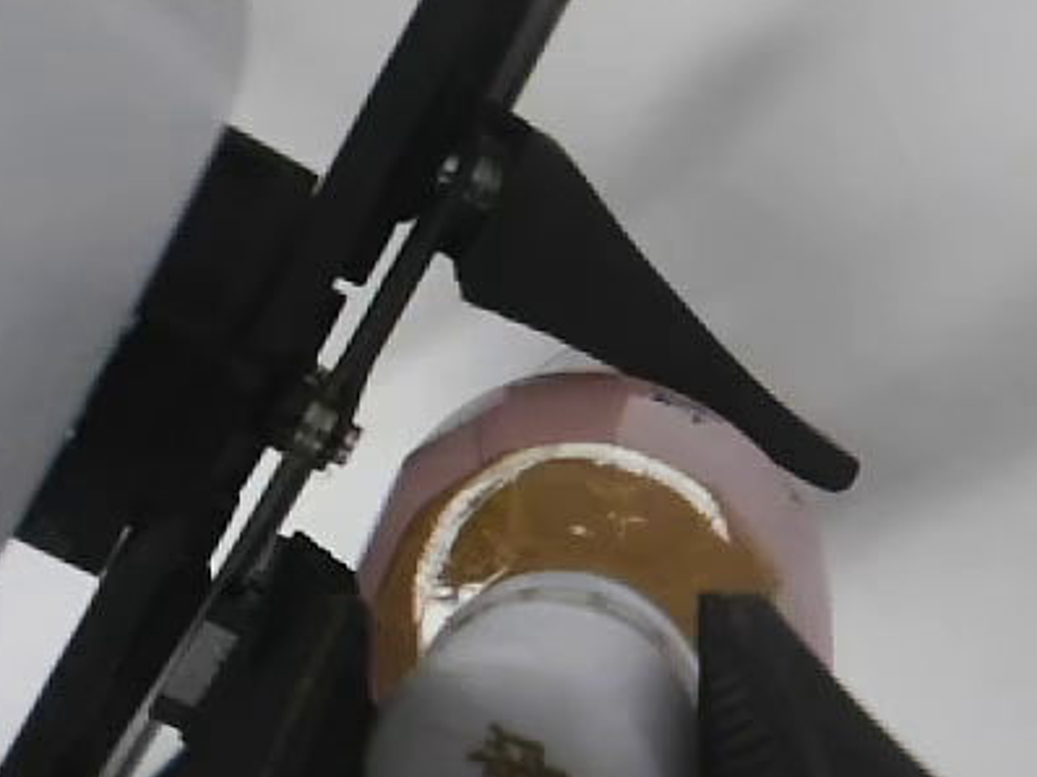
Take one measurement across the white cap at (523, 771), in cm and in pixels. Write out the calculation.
True size ≈ 2.7 cm
Edges: (368, 771), (694, 771)
Apparent size = 694 - 368 = 326 px
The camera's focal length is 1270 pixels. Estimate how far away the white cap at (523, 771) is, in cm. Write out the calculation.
Depth = focal length · true size / apparent size = 1270 · 2.7 / 326 = 10.5 cm
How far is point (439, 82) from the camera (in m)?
0.157
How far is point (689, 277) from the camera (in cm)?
32.8
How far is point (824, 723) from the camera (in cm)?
9.2
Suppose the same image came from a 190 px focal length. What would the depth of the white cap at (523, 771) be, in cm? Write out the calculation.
Depth = focal length · true size / apparent size = 190 · 2.7 / 326 = 1.6 cm
